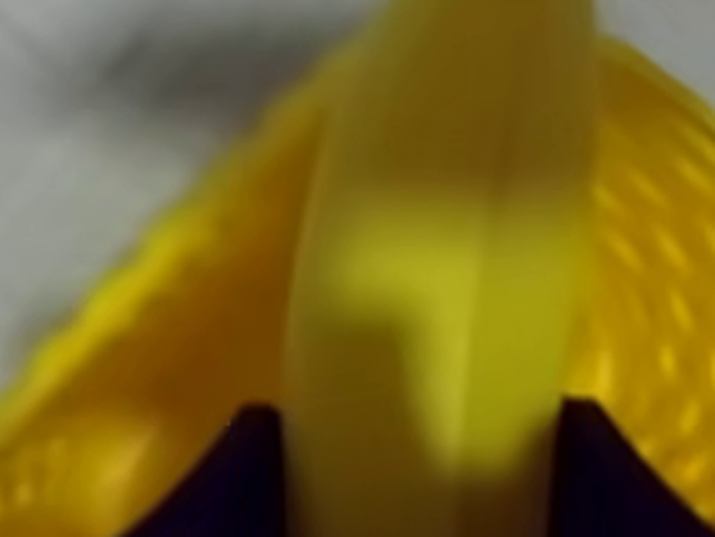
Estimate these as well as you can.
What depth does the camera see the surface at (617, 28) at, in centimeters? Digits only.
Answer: 29.6
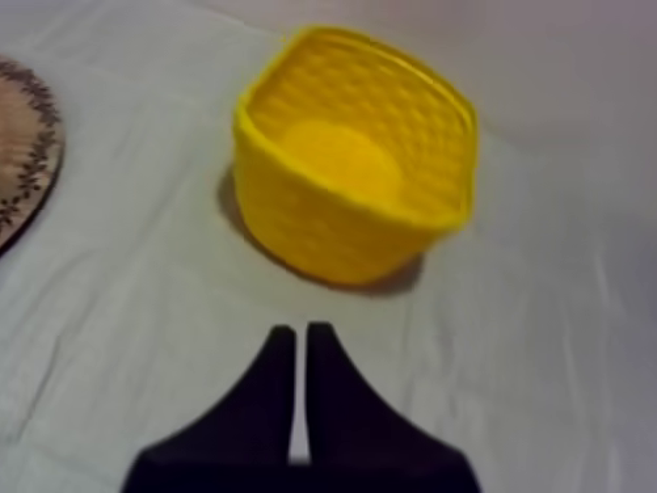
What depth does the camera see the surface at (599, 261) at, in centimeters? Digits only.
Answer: 51.9
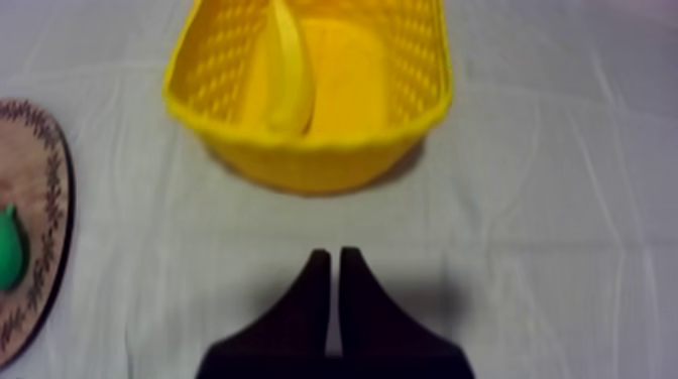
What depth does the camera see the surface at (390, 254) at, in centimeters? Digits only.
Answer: 27.6
